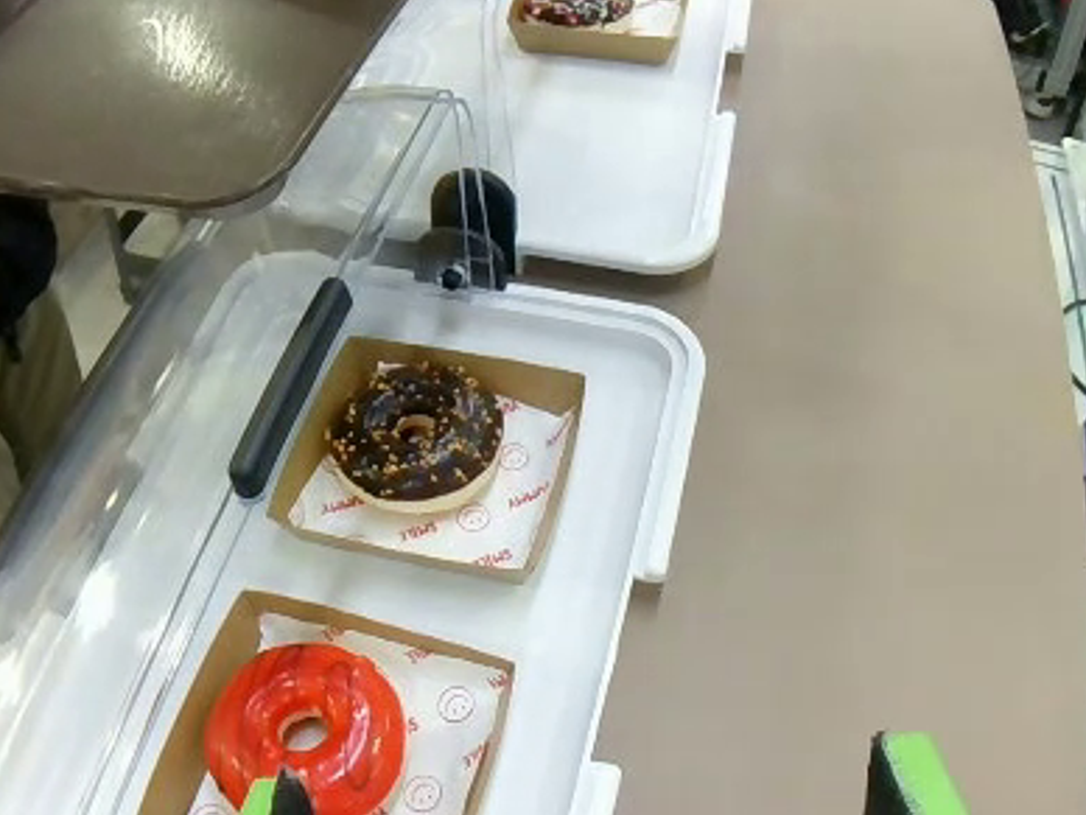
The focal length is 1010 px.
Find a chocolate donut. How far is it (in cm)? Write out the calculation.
Position in the image: (418, 441)
Edges: (328, 436), (499, 436)
Size in pixels = 499 - 328 = 171 px
True size ~ 9.2 cm
Depth = focal length * true size / size in pixels = 1010 * 9.2 / 171 = 54.3 cm
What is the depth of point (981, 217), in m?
0.681
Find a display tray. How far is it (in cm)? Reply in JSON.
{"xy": [149, 63], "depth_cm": 46.2}
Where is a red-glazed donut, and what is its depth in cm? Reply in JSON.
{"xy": [298, 684], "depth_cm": 45.0}
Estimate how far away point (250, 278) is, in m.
0.433
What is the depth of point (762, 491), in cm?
55.1
